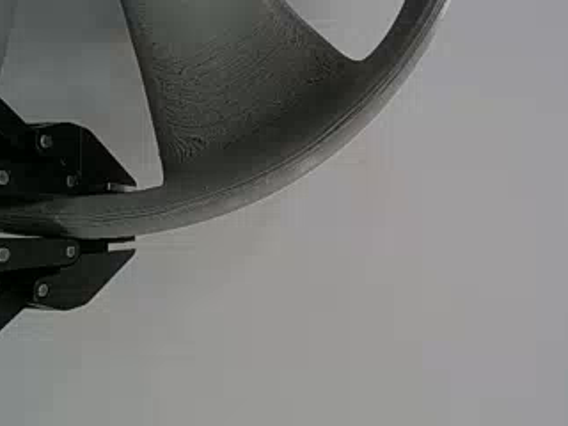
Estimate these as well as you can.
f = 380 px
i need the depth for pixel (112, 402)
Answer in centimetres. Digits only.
24
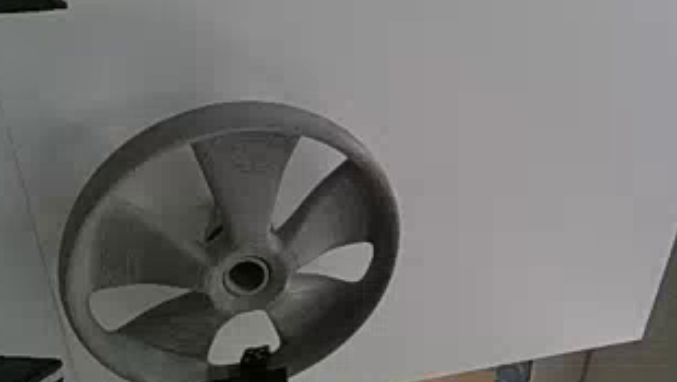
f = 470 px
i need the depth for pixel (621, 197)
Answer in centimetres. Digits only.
62
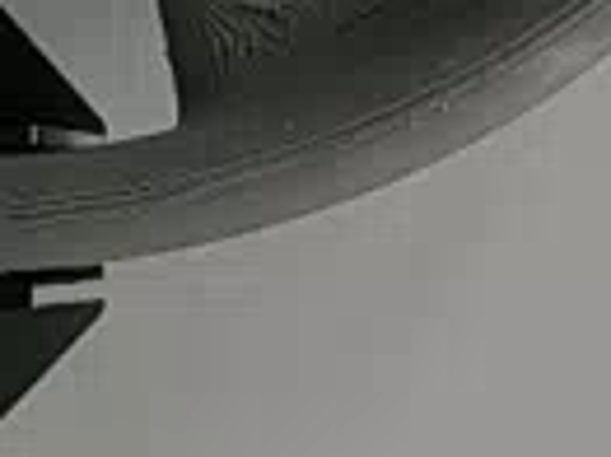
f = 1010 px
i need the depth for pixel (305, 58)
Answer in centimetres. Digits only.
14
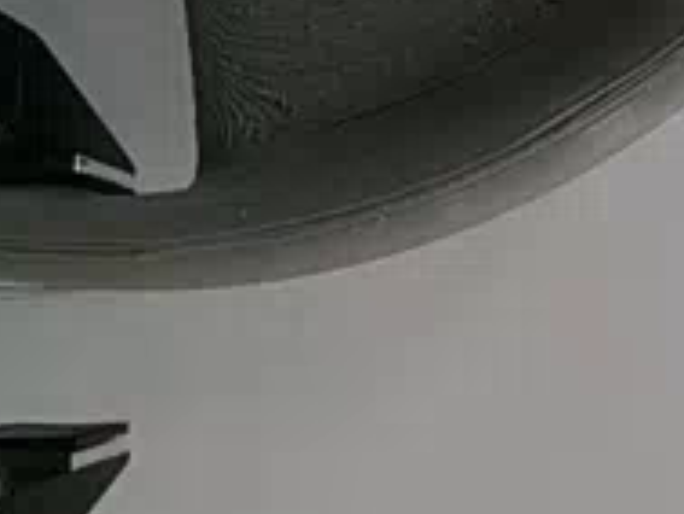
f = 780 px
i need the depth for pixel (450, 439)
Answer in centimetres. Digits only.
21
